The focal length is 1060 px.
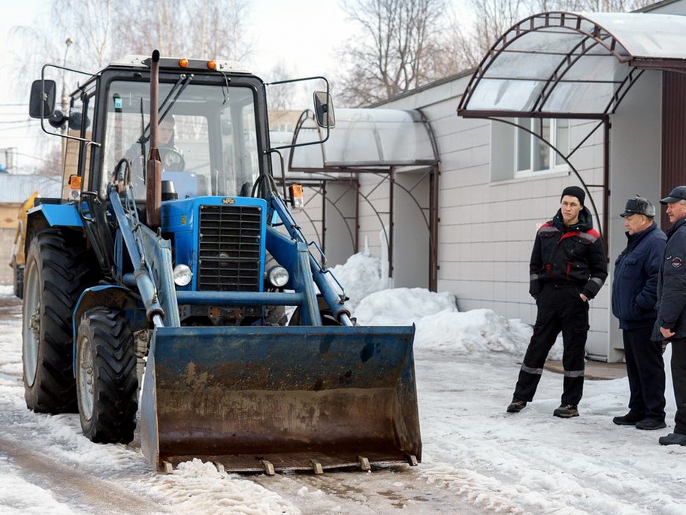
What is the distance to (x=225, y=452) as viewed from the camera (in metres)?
6.09

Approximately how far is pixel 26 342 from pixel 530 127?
8.50 metres

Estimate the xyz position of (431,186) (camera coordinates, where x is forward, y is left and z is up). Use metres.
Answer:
(17.84, -1.50, 1.21)

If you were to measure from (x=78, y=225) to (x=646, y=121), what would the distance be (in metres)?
6.82

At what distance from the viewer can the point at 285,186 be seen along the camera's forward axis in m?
7.76

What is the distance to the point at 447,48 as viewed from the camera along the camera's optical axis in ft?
145

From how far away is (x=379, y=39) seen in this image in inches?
1753

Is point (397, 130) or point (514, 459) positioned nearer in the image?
point (514, 459)

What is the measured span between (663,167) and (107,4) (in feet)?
77.1

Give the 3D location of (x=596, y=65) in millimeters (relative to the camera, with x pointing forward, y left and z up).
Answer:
(11852, -2851, 2159)

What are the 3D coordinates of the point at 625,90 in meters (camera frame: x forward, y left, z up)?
(11.87, -3.18, 1.87)

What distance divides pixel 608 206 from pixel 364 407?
21.6 ft

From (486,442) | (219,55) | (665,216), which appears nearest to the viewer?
(486,442)

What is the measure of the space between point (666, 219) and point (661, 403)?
415 cm

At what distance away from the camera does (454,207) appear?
16.6 meters

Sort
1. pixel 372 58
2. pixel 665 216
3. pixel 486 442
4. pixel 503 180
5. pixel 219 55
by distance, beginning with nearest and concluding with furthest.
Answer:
pixel 486 442, pixel 665 216, pixel 503 180, pixel 219 55, pixel 372 58

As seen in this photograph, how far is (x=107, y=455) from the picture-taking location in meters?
6.37

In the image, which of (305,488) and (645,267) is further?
(645,267)

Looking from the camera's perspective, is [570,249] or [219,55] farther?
[219,55]

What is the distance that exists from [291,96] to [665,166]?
156 ft

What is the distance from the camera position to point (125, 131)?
25.2ft

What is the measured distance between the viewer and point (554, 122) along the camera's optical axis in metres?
14.0

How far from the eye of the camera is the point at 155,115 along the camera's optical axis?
694 cm
